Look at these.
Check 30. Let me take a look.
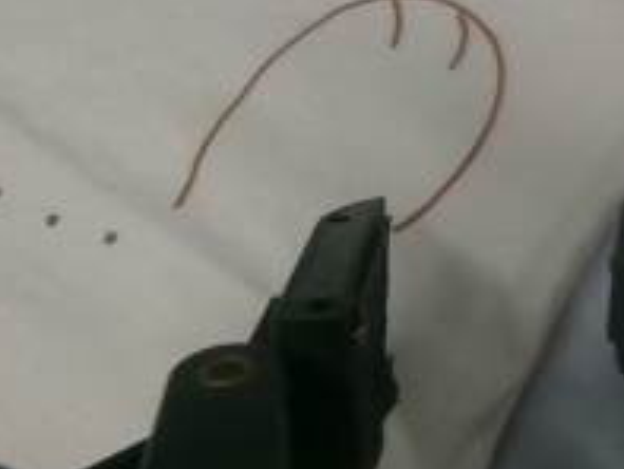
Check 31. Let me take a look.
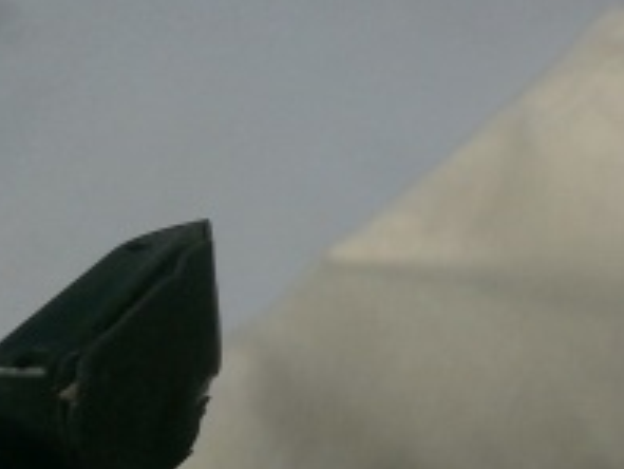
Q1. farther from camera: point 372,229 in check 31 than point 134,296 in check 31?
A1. Yep.

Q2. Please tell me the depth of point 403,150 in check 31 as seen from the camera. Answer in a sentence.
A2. The depth is 21.4 cm.

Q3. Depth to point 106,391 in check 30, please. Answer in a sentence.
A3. It's roughly 12.1 cm from the lens.

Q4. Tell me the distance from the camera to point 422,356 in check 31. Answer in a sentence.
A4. I'd say 17.2 cm.

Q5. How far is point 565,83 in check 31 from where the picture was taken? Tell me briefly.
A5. Roughly 21.5 cm from the viewpoint.

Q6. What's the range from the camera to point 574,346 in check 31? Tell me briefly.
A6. Roughly 16.3 cm.

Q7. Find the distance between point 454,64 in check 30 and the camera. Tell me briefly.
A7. Looks like 13.5 cm.

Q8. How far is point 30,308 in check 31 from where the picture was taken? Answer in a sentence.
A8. I'd say 21.0 cm.

